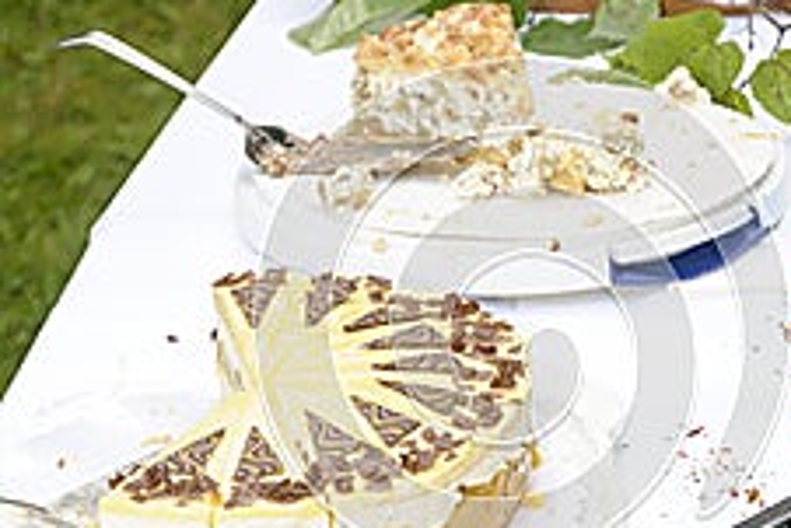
Q1. Any idea how far the white plate with cake at 512,173 is from the lemon glazed cake at 327,456? Reply in plain English.
A1. I'd say 0.52 m.

Q2. I'd like the real length of the white plate with cake at 512,173, please. Reply in plain English.
A2. About 0.32 m.

Q3. Which is the far one, the lemon glazed cake at 327,456 or the white plate with cake at 512,173? Reply in plain English.
A3. The white plate with cake lies farther out.

